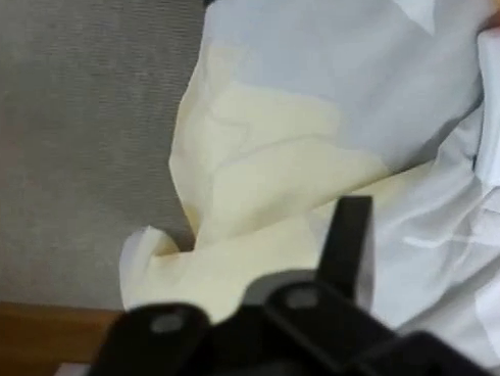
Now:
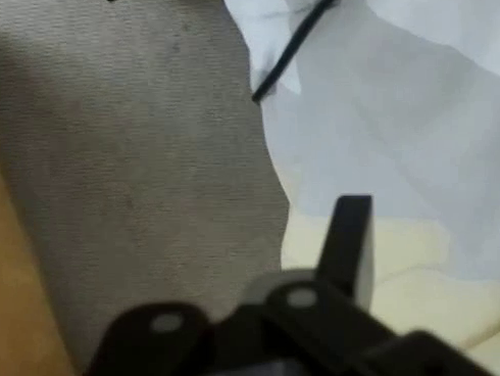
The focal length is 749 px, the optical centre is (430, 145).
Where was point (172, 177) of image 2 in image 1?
out of view
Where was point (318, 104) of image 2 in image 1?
[277, 5]
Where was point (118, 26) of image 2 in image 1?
out of view
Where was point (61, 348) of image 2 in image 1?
out of view
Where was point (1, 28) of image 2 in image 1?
out of view
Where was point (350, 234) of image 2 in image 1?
on the gripper
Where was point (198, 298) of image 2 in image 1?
out of view
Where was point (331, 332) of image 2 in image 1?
on the gripper
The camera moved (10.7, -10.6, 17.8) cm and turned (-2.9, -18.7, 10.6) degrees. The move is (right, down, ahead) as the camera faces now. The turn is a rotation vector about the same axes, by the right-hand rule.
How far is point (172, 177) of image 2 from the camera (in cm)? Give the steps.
Match in image 1: out of view, so can't triangulate
Depth by eye ≈ 124.1 cm
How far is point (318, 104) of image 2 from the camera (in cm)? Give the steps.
Match in image 1: (277, 5)
Lens distortion: small
Without the rotation = (277, 5) rotated by (2.9, 18.7, -10.6) degrees = (496, -24)
Disparity in x = 496 - 318 = 178 px
Pixels from centre = 496 - 430 = 66 px
Depth = (focal length * move right - pixels from centre * move ahead) / disparity = (749 * 10.7 - 66 * 17.8) / 178 = (8014.3 - 1174.8) / 178 = 6839.5 / 178 = 38.4 cm
